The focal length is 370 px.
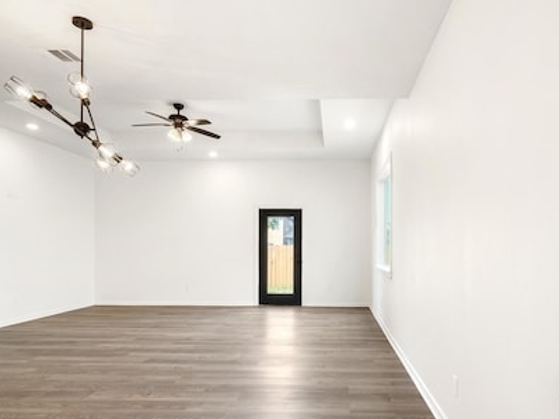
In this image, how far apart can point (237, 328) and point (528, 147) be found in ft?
16.3

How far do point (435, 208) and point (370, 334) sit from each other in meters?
3.02

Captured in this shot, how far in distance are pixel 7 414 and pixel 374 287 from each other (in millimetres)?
5197

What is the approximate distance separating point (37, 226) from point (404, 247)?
6197 millimetres

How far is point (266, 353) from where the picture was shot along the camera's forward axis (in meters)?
4.21

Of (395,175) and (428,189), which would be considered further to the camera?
(395,175)

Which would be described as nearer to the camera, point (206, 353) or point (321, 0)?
point (321, 0)

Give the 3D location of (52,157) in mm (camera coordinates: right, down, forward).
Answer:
(-3942, -862, 7303)

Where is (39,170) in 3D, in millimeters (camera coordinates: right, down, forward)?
(-3990, -611, 7003)

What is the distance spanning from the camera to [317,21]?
2667mm

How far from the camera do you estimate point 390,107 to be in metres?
4.67

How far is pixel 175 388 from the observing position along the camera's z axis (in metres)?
3.22

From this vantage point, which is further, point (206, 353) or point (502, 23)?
point (206, 353)

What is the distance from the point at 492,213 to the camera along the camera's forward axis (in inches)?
63.3

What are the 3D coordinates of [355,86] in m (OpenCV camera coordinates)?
(0.75, -1.16, 3.61)

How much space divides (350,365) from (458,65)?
2.91 meters

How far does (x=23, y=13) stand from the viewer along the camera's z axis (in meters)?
2.85

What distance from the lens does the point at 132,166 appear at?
172 inches

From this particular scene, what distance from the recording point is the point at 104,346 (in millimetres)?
4758

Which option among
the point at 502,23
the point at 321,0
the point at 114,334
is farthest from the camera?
the point at 114,334

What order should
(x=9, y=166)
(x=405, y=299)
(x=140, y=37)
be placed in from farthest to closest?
1. (x=9, y=166)
2. (x=405, y=299)
3. (x=140, y=37)

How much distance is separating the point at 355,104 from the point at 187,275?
5.08m

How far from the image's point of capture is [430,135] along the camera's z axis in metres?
2.77
